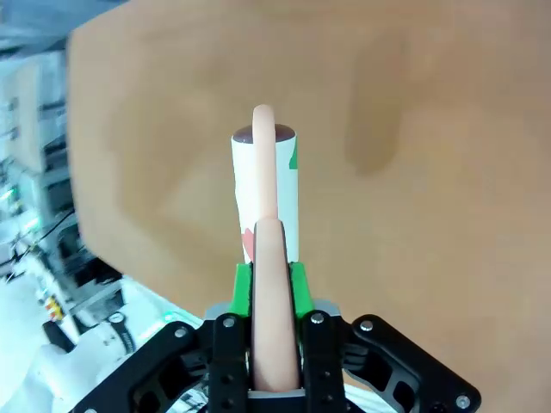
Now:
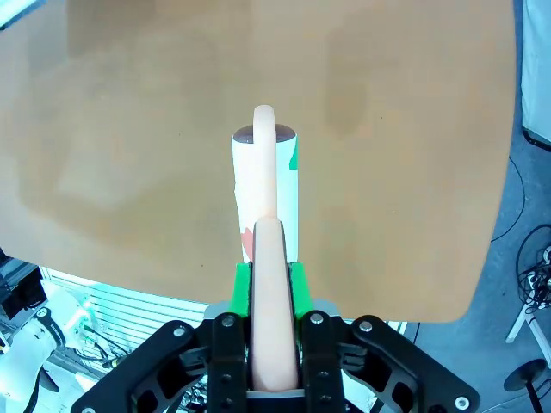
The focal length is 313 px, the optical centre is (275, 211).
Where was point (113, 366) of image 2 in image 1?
hidden
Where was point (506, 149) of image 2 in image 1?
out of view
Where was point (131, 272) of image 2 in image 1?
hidden
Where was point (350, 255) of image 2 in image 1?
[488, 368]
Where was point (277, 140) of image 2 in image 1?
moved
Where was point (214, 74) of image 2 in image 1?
[400, 134]
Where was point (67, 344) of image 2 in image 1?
hidden
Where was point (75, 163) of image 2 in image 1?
[189, 189]
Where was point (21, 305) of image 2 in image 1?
[93, 278]
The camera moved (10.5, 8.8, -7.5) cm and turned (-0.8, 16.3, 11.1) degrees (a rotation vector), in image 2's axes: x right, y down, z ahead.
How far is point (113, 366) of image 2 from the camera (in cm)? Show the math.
Same point in image 1: hidden, so can't triangulate
Depth by eye ≈ 84.1 cm
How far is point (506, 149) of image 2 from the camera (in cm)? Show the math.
Same point in image 1: out of view, so can't triangulate
Depth by eye ≈ 34.9 cm
